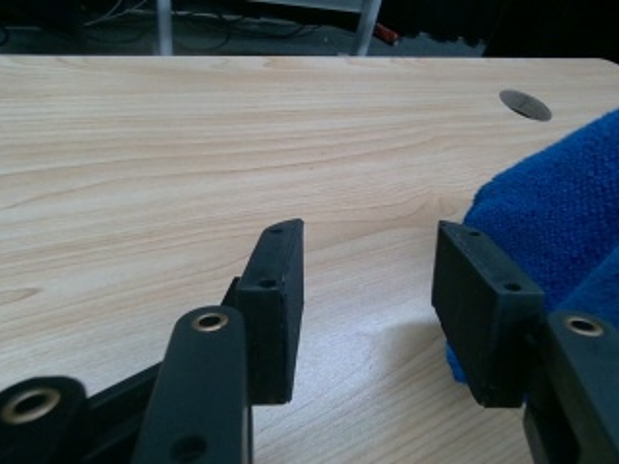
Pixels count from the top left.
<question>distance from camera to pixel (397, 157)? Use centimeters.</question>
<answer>About 26.7 cm.</answer>
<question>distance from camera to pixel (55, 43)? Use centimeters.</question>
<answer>About 143.8 cm.</answer>
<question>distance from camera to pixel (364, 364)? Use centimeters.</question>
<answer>About 16.7 cm.</answer>
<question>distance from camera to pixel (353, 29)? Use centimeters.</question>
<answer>About 203.9 cm.</answer>
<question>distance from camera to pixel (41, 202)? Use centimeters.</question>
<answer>About 19.0 cm.</answer>
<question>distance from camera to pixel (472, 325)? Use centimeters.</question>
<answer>About 8.1 cm.</answer>
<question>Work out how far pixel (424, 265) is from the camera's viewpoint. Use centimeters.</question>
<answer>About 20.9 cm.</answer>
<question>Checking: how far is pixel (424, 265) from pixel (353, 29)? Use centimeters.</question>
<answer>About 209.6 cm.</answer>
